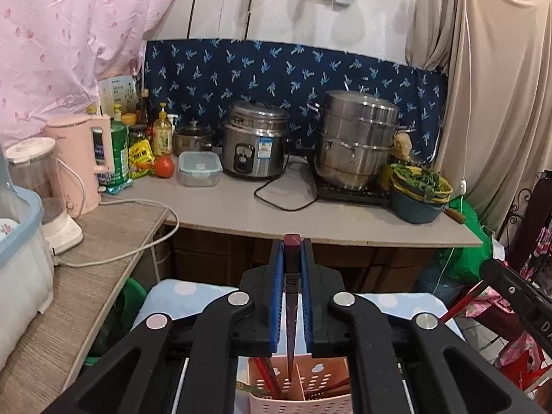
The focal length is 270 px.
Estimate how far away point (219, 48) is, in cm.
103.4
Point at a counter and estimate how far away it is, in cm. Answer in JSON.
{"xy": [247, 208], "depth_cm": 79.0}
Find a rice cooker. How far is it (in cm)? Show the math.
Position in the image: (254, 141)
Edge pixels: (223, 137), (285, 144)
Span in pixels = sqrt((285 - 223)^2 + (144 - 137)^2) = 62 px
Physical span ≈ 22.5 cm
Depth = focal length * physical span / span in pixels = 270 * 22.5 / 62 = 98.0 cm
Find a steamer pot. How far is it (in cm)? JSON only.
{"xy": [356, 141], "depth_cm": 84.4}
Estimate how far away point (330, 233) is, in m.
0.740
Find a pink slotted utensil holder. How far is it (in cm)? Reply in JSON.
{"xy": [300, 404], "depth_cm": 20.9}
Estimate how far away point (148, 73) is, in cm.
105.5
